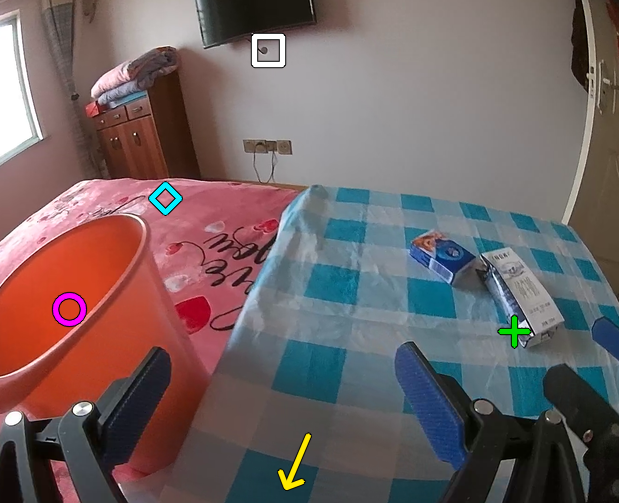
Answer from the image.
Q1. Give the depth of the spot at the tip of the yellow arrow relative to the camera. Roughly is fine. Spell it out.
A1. Six inches

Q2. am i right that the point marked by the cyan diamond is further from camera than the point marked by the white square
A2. No

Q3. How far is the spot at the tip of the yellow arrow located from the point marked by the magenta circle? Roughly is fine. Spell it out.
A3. Twelve inches

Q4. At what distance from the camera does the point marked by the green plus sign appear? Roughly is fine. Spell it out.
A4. Nine inches

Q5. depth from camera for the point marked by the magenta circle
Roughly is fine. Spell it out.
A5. Nine inches

